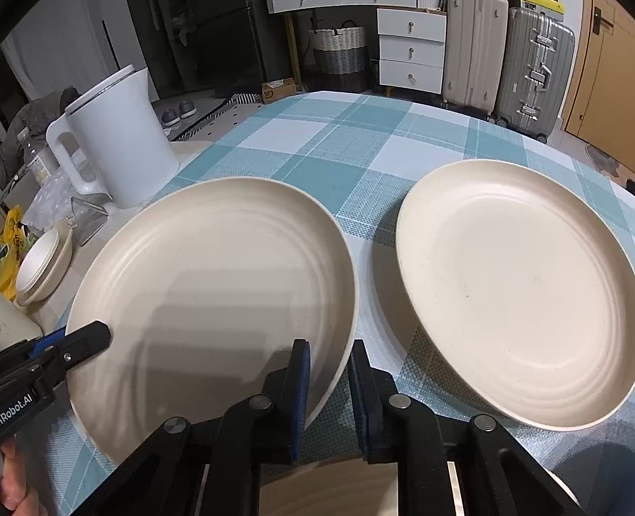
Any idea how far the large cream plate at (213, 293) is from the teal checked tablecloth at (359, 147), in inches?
around 7.8 inches

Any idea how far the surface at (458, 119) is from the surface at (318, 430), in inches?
around 14.6 inches

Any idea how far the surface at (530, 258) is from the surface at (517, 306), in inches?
around 1.7 inches

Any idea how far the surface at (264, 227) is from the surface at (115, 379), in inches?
around 5.6 inches

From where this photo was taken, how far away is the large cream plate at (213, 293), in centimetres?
around 16.4 centimetres

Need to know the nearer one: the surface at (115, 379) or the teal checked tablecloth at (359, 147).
the surface at (115, 379)

